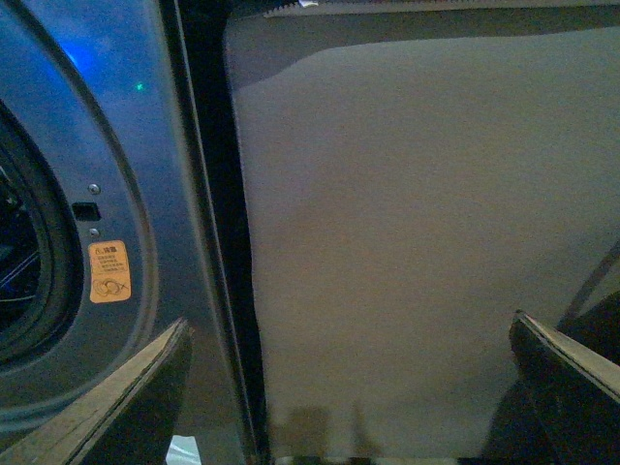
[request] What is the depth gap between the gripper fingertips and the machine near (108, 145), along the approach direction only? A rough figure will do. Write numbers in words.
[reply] one hundred eighty-four millimetres
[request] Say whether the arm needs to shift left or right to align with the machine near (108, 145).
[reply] left
